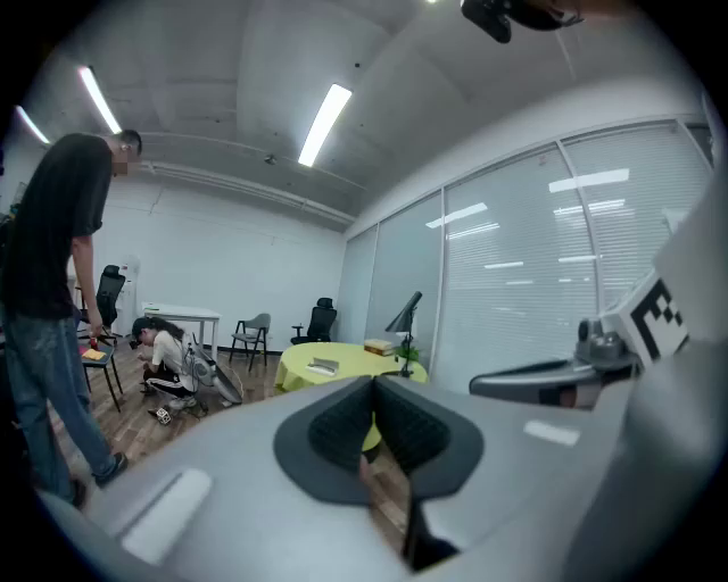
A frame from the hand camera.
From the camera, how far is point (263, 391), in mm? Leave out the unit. 1598
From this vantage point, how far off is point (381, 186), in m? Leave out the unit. 2.691
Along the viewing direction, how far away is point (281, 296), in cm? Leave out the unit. 294.9
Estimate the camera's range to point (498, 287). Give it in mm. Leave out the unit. 1007
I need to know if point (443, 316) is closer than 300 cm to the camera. yes
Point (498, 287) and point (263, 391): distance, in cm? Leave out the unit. 246.2
